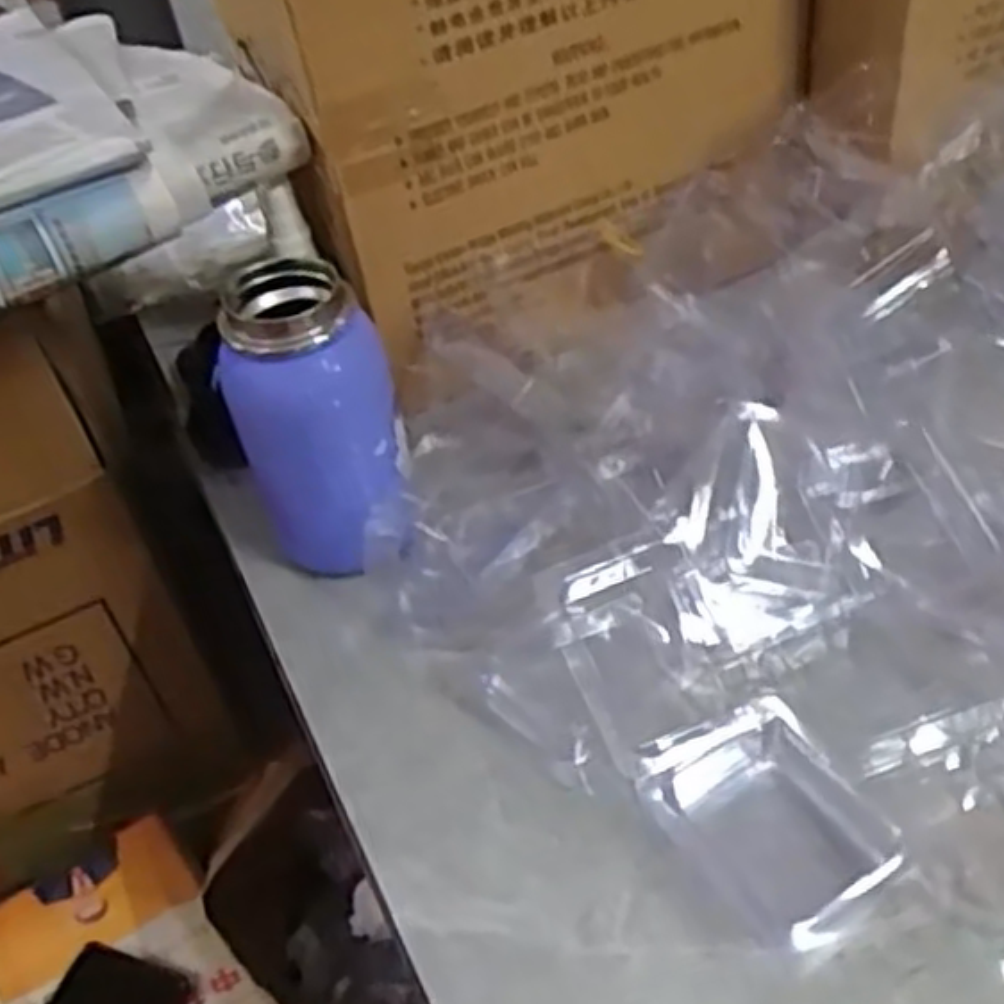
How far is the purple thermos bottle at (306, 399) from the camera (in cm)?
52.1
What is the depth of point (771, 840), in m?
0.424
